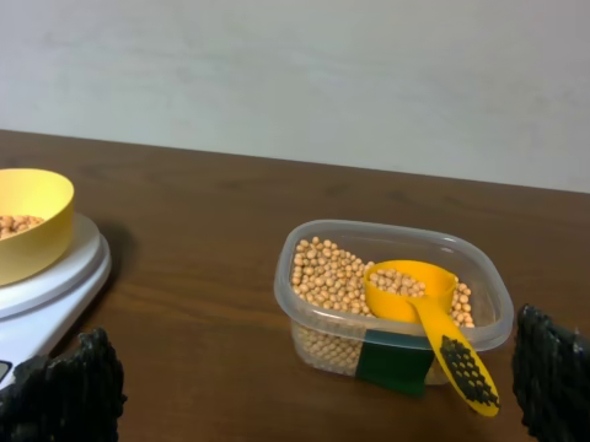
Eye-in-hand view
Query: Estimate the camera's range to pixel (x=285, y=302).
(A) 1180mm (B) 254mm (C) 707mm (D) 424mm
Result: B
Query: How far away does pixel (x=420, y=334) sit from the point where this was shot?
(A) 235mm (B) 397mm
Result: A
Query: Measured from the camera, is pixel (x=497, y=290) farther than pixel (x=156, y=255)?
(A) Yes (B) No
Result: B
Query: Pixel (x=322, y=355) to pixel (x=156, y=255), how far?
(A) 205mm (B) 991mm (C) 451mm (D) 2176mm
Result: A
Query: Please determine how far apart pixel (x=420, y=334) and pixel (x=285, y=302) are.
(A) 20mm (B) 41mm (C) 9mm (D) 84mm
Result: D
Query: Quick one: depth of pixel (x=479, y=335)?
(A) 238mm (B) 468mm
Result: A
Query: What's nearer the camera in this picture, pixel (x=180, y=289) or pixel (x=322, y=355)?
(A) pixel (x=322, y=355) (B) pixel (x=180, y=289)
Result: A
